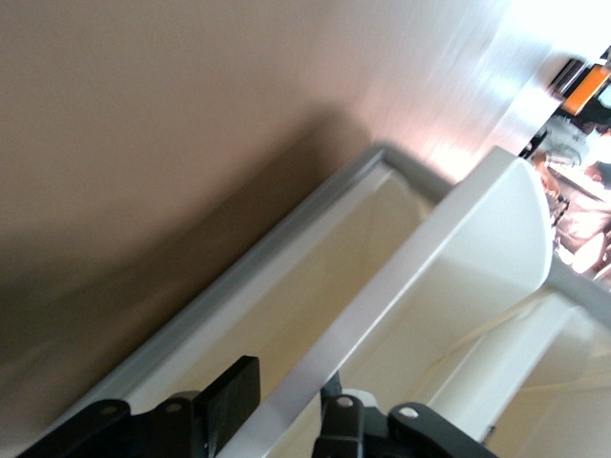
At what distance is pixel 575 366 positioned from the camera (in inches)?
10.41

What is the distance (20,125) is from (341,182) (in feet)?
0.571

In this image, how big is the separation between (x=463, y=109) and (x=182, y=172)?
334 millimetres

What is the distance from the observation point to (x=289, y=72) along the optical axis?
154 mm

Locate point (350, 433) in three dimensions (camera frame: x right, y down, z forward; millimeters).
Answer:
(11, 52, 95)

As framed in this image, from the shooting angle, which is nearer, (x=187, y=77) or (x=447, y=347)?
(x=187, y=77)

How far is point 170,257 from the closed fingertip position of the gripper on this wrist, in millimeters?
77

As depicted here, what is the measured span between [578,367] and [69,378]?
1.063 feet

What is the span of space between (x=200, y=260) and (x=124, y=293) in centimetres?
4.3

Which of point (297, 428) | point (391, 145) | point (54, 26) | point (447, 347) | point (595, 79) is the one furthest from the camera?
point (595, 79)

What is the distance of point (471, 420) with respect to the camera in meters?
0.196

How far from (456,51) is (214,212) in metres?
0.216

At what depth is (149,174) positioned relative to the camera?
0.442ft

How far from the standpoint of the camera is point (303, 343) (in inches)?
11.56

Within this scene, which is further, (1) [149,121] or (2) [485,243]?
(2) [485,243]

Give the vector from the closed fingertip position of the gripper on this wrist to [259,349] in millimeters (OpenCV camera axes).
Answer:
(-22, 15, 81)

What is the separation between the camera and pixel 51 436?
98mm

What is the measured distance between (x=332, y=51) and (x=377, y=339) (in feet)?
0.775

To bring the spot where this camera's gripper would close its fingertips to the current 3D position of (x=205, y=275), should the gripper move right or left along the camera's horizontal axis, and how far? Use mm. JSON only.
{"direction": "left", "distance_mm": 49}

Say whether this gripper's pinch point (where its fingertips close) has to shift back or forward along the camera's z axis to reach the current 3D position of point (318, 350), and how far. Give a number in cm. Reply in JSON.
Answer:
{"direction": "back", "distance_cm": 3.3}

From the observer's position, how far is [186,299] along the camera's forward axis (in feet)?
0.710

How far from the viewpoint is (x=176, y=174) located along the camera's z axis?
0.145 meters

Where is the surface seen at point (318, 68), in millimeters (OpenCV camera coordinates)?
(4, -74, 165)

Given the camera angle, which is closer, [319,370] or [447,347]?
[319,370]

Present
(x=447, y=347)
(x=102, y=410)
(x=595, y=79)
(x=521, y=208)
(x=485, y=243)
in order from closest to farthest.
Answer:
(x=102, y=410)
(x=521, y=208)
(x=485, y=243)
(x=447, y=347)
(x=595, y=79)

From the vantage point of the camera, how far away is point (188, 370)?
0.206 m

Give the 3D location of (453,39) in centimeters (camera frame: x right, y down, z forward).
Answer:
(10.0, -13.3, 25.1)
